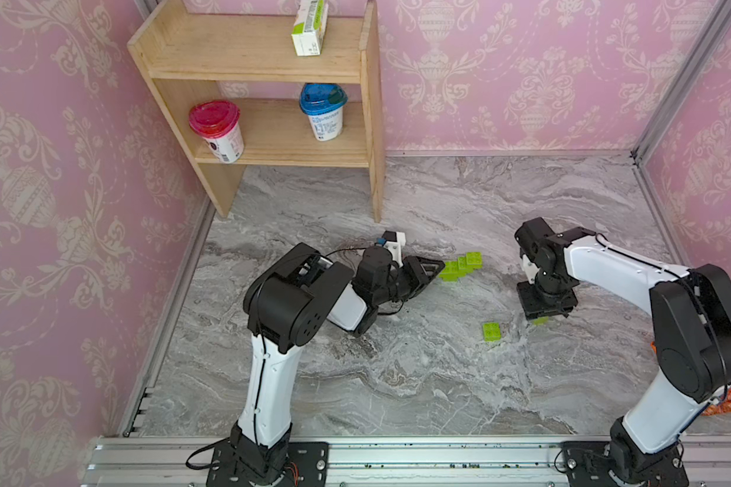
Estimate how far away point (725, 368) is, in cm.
47.3
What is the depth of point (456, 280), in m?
0.980
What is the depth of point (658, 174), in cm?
119.5
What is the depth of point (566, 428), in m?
0.793
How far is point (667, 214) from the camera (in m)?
1.151
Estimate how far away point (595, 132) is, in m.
1.211
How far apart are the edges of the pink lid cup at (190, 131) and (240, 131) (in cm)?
9.0
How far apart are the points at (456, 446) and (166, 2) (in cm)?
97.4
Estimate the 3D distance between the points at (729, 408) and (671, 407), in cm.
37.2
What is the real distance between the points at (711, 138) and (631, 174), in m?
0.226
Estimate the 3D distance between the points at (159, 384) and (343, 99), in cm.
66.7
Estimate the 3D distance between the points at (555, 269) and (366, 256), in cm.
33.4
